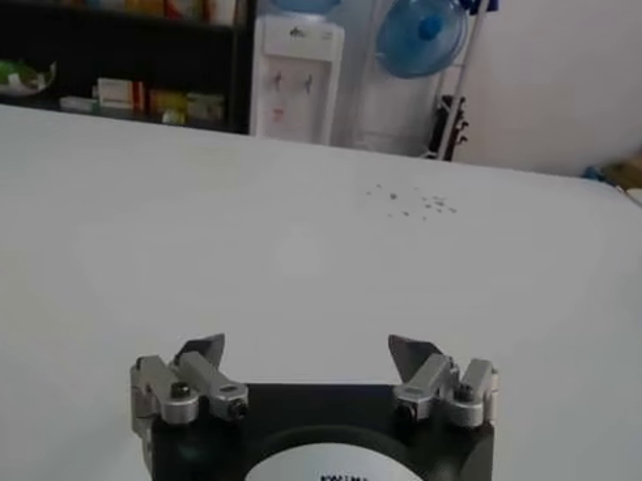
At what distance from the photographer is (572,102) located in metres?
1.897

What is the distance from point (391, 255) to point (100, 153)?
37.9cm

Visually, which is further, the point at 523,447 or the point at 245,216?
the point at 245,216

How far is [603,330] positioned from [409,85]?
65.87 inches

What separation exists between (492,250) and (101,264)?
0.364 m

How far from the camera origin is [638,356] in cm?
33.5

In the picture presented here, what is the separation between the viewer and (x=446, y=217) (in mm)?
492

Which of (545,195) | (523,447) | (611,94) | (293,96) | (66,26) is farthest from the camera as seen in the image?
(611,94)

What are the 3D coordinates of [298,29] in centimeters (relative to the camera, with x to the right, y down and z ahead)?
(-7.5, -68.8, 139.3)

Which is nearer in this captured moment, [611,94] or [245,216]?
[245,216]

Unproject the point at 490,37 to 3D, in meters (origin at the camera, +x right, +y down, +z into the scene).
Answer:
(0.675, -0.811, 1.760)

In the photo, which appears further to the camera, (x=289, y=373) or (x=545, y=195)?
(x=545, y=195)

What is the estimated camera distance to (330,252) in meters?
0.396

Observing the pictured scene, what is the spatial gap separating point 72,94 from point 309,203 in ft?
6.052

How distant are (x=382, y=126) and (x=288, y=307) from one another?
173.8 centimetres

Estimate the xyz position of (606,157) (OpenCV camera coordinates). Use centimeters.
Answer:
(127.6, -37.3, 202.0)

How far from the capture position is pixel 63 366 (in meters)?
0.243

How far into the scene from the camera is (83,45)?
1.727 metres

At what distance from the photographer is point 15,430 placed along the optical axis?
0.675 ft

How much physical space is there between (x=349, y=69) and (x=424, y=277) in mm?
1559

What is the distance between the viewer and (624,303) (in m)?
0.394

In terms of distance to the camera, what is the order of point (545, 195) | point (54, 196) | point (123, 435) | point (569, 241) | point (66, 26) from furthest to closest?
point (66, 26)
point (545, 195)
point (569, 241)
point (54, 196)
point (123, 435)

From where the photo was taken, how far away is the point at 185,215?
41.4 cm
